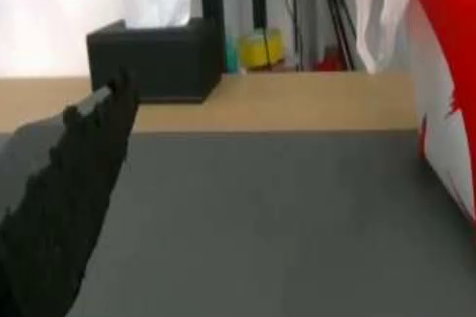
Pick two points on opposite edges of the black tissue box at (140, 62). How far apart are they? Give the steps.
Physical size ≈ 22.9 cm
Edge pixels: (89, 64), (222, 59)
Size in the image = sqrt((222 - 89)^2 + (64 - 59)^2) = 133 px
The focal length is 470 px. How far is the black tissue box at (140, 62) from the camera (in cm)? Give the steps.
Depth = focal length * physical size / size in the image = 470 * 22.9 / 133 = 80.9 cm
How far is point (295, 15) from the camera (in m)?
2.039
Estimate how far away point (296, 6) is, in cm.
202.8
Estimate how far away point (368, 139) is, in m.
0.627
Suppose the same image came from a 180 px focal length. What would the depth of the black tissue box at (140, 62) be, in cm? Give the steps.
Depth = focal length * physical size / size in the image = 180 * 22.9 / 133 = 31.0 cm
